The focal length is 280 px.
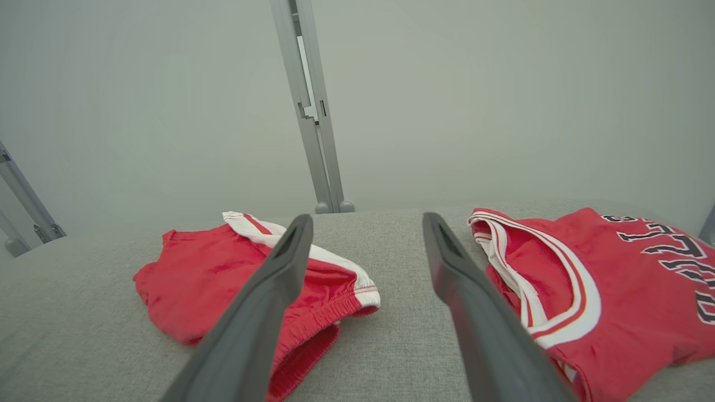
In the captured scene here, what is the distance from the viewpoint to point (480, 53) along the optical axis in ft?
1.80

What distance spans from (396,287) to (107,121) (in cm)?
89.0

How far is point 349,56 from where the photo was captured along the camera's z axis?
58.1 centimetres

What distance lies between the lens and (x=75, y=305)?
11.99 inches

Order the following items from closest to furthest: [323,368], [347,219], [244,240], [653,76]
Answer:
[323,368] → [244,240] → [347,219] → [653,76]

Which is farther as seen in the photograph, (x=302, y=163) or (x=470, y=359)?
(x=302, y=163)

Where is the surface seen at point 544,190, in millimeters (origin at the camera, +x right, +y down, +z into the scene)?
(460, -24, 664)

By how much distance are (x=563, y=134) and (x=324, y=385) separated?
2.262 ft

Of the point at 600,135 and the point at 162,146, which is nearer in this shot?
the point at 600,135

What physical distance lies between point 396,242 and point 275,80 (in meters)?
0.49

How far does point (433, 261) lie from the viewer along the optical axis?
0.09m

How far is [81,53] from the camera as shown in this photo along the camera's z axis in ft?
2.09

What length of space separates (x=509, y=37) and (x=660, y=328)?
1.805ft

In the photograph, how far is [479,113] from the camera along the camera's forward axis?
601 millimetres

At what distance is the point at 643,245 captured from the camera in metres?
0.24

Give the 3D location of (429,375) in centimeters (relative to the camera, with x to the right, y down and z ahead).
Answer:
(5.2, 12.4, 19.3)

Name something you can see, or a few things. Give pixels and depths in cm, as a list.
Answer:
- shorts (212,285): 24.0 cm
- jersey (630,285): 20.5 cm

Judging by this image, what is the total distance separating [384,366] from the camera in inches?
7.95
